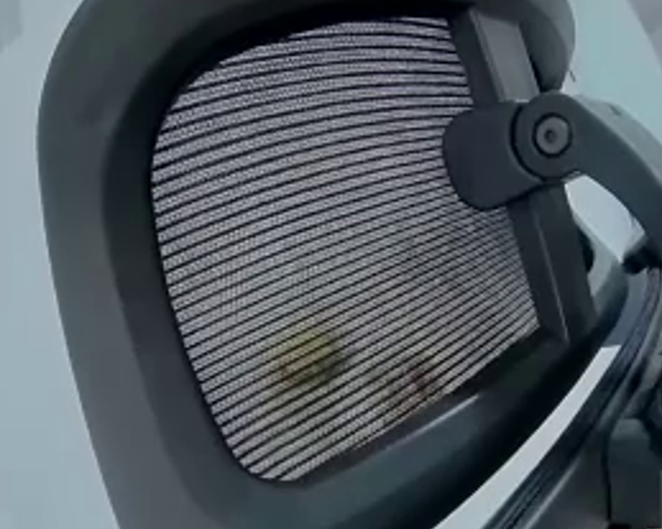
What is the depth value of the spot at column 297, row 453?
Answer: 9.3 cm
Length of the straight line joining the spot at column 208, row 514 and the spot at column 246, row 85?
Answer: 11.9 cm
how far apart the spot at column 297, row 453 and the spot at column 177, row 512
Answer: 3.5 cm
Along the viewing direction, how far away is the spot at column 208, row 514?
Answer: 8.1 cm
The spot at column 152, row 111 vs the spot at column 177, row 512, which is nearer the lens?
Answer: the spot at column 177, row 512
